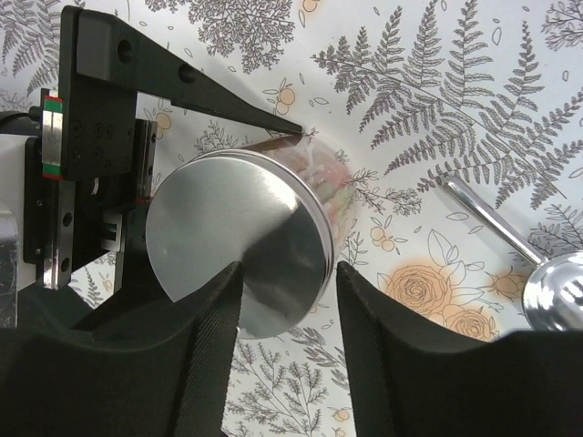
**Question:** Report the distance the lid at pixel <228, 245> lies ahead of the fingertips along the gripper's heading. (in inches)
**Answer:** 0.4

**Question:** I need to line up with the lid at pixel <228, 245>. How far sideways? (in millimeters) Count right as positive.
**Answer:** -26

